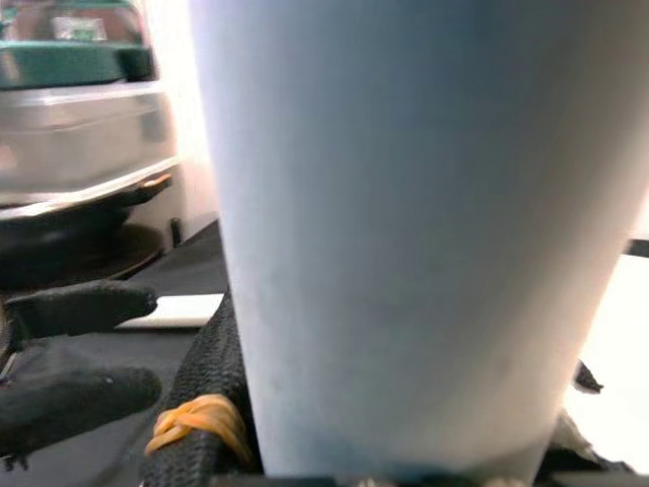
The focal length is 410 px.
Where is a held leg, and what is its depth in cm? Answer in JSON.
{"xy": [405, 224], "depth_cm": 4.3}
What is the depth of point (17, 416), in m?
0.150
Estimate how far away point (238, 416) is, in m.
0.066
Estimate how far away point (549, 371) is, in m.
0.055
